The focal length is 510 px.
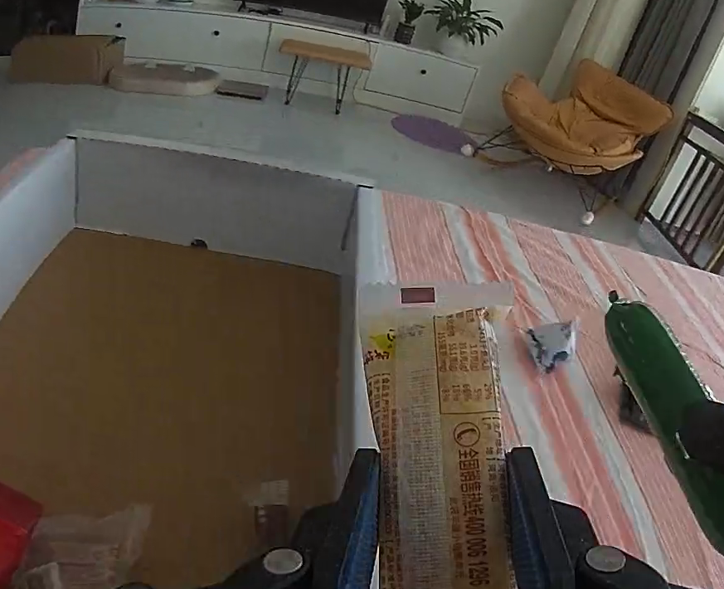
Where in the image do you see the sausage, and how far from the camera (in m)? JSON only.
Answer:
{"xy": [676, 419], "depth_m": 0.147}

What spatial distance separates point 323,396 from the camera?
1.285ft

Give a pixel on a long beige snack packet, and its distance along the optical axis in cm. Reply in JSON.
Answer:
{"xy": [435, 469], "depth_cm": 12.4}

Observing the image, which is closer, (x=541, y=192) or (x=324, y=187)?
(x=324, y=187)

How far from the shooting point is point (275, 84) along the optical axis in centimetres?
263.0

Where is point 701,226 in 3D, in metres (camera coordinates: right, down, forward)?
(1.597, -0.360, 2.034)

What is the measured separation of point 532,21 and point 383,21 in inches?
34.77

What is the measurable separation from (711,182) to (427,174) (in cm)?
137.6

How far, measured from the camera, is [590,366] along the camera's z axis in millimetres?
495

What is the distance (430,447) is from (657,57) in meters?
2.97

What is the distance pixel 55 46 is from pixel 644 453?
2968 mm

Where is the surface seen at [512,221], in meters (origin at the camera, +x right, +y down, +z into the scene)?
(0.223, -0.112, 0.739)

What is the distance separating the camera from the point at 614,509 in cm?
34.8

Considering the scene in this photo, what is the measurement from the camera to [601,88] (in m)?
2.34

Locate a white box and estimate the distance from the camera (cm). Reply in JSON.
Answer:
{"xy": [365, 261], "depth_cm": 36.9}

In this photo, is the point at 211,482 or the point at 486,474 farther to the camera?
the point at 211,482

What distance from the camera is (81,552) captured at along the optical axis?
0.783 ft

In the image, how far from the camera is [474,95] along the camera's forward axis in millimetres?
2883

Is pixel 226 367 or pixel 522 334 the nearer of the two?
pixel 226 367

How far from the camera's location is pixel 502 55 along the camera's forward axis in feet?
9.03
